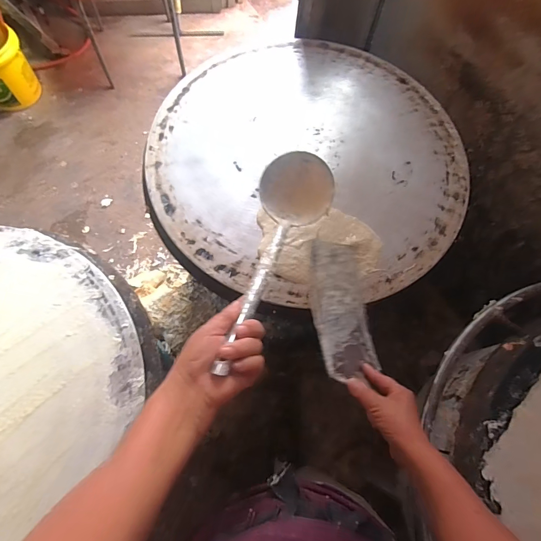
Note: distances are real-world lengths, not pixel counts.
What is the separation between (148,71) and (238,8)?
2.235ft

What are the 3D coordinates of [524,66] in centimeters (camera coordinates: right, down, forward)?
(54.2, -43.5, 75.2)

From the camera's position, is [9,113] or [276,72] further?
[9,113]

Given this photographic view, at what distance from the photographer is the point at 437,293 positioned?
1.220 meters

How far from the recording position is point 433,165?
2.297 ft

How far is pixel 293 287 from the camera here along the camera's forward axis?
595mm

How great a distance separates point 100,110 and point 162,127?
3.785 feet

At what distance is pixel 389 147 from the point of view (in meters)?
0.705

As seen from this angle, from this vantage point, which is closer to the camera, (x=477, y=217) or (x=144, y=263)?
(x=477, y=217)

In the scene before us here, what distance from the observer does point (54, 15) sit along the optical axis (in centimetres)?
149.9

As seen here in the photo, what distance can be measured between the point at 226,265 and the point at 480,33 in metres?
0.773

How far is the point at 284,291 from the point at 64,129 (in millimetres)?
1400

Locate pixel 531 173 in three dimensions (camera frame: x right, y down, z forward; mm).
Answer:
(632, -235, 852)

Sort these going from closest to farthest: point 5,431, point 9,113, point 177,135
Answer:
point 5,431
point 177,135
point 9,113

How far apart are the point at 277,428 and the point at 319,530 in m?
0.937

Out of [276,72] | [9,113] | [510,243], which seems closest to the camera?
[276,72]

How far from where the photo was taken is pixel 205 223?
2.060ft

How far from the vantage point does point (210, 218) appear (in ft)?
2.070

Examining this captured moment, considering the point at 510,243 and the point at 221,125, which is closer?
the point at 221,125

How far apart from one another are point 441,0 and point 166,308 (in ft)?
3.594

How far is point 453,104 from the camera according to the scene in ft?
2.979

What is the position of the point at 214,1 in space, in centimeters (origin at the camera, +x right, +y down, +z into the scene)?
(-29.2, -141.6, 185.0)

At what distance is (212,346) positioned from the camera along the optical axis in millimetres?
357
